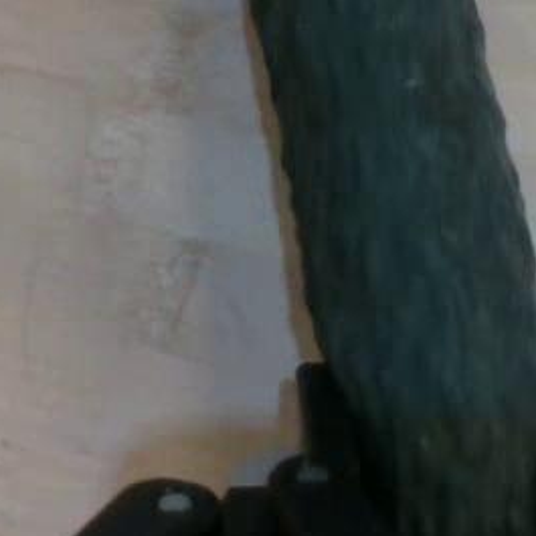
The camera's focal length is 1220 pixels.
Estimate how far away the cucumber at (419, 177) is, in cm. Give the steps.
True size ≈ 3.2 cm
Edge pixels: (290, 203), (511, 160)
Size in pixels = √((511 - 290)² + (203 - 160)²) = 225 px
Distance from the camera = focal length × true size / size in pixels = 1220 × 3.2 / 225 = 17.4 cm
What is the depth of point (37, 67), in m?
0.27
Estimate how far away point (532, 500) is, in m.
0.15
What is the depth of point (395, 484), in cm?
15.4
